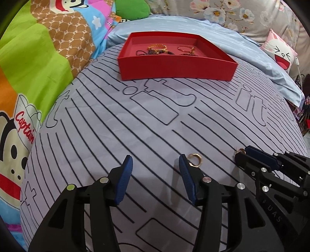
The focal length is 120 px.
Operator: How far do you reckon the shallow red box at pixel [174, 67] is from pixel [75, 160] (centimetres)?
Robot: Around 22 centimetres
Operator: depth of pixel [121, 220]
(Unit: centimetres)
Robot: Around 9 centimetres
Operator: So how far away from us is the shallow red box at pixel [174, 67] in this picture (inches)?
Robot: Around 8 inches
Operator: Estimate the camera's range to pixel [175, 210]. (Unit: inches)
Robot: Around 4 inches
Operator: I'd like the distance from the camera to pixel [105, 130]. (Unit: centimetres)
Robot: Around 15 centimetres
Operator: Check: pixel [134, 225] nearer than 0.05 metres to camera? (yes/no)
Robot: No
